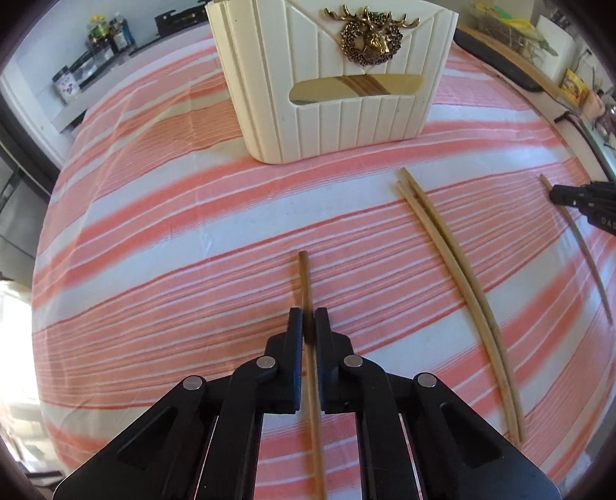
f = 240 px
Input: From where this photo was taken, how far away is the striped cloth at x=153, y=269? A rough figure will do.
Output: 140 mm.
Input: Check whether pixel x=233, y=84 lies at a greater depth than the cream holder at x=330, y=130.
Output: No.
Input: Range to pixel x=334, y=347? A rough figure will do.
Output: 89 mm.
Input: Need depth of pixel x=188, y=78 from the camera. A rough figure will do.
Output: 252 mm.
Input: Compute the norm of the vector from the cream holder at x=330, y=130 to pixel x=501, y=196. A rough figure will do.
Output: 157 mm.
